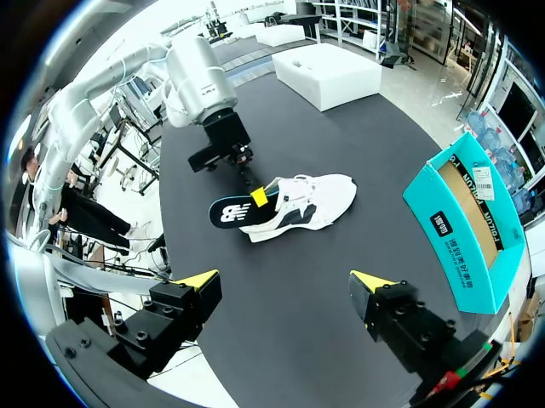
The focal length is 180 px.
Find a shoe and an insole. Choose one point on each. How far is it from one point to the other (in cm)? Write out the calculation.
Shoe: pixel (311, 203), depth ≈ 37.2 cm
Insole: pixel (237, 212), depth ≈ 33.7 cm
Gap in the image plane ≈ 14.8 cm
Depth gap = 37.2 − 33.7 = 3.5 cm
Distance = √(gap in the image plane² + depth gap²) = √(14.8² + 3.5²) = 15.2 cm
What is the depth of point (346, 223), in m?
0.41
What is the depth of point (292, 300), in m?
0.37
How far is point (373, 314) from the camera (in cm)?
7.3
